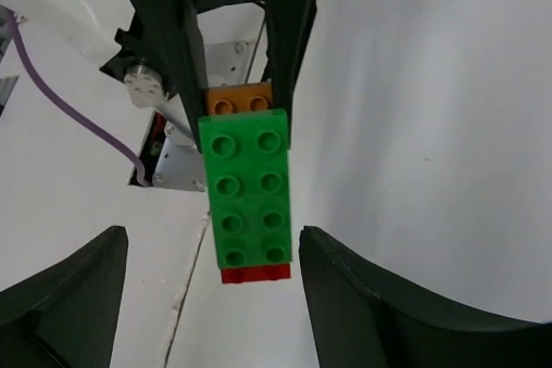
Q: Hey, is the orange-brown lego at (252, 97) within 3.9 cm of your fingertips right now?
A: no
